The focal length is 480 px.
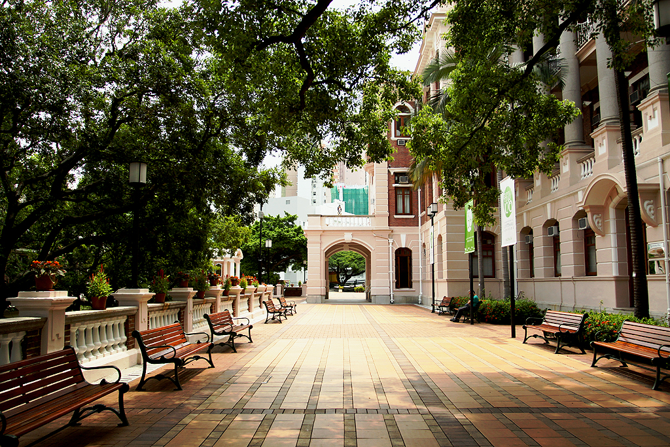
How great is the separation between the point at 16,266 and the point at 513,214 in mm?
15369

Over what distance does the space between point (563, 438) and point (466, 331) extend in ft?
33.3

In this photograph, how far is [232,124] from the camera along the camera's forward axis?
12.2 metres

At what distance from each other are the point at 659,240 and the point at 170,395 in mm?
11345

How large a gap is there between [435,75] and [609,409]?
1557 centimetres

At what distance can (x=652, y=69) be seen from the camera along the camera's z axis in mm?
12141

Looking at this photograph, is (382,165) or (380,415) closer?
(380,415)

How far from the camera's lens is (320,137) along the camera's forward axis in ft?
33.6

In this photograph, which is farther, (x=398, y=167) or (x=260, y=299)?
(x=398, y=167)

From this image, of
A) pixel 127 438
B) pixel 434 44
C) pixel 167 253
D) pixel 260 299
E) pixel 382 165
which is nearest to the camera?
pixel 127 438

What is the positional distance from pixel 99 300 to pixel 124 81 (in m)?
5.71

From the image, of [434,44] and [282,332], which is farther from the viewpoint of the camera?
[434,44]

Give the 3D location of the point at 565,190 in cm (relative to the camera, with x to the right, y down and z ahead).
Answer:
(807, -115, 1697)

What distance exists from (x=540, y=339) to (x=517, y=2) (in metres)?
8.30

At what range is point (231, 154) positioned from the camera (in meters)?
12.2

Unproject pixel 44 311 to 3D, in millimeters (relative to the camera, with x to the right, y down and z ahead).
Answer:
(-3527, 1071, 5879)

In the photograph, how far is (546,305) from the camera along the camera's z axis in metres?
18.9

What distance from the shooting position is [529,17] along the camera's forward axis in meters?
8.80

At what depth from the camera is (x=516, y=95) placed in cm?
984

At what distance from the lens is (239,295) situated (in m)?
17.6

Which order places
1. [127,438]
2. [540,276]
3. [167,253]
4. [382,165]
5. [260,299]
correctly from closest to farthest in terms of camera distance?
[127,438] < [167,253] < [540,276] < [260,299] < [382,165]

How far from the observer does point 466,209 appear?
61.6 ft

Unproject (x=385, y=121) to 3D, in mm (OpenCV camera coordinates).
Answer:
(1089, -2191, 10406)
